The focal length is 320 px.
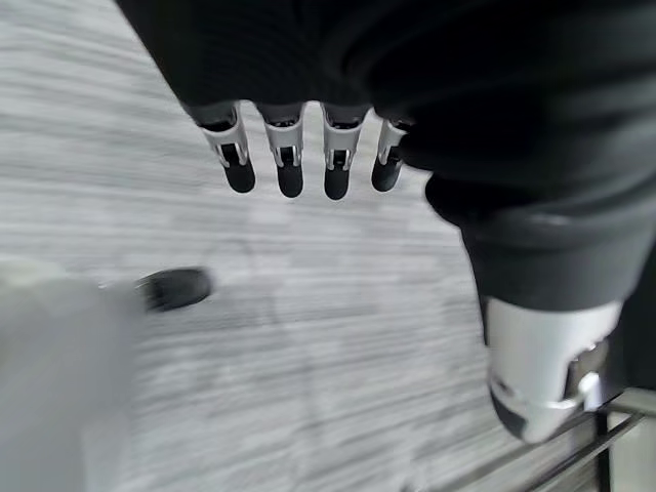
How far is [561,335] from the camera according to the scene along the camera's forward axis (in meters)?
0.10

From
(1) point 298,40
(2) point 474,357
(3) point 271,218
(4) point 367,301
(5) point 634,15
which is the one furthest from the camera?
(2) point 474,357

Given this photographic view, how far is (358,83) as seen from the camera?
7.2cm

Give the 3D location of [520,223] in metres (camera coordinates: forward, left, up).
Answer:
(0.067, -0.039, 0.009)

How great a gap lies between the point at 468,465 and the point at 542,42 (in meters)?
1.10

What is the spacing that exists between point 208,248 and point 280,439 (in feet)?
1.33

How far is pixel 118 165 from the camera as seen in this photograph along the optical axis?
0.54m

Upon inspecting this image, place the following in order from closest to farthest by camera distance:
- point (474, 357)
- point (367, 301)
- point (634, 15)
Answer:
1. point (634, 15)
2. point (367, 301)
3. point (474, 357)

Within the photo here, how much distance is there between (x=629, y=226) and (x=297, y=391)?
67.1cm

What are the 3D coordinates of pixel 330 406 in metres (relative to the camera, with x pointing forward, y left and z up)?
(0.702, 0.007, -0.311)

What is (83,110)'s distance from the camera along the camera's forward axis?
51.8 centimetres

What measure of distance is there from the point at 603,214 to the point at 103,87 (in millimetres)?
703

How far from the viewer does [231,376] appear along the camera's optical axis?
0.60 meters

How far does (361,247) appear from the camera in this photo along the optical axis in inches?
29.86

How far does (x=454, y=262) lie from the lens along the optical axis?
3.000ft

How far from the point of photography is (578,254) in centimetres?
7.3

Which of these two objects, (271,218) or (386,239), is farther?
(386,239)

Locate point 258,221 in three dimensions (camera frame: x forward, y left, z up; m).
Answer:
(0.642, 0.151, 0.087)

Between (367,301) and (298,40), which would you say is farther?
(367,301)

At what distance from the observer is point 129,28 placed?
55.5 cm

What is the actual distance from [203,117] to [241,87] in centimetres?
2.8

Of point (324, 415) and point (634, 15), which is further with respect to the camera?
point (324, 415)

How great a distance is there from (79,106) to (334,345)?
63.4 centimetres
